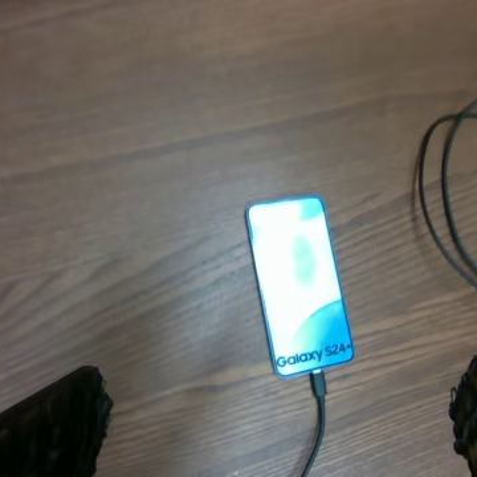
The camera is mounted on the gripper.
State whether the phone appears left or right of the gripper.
right
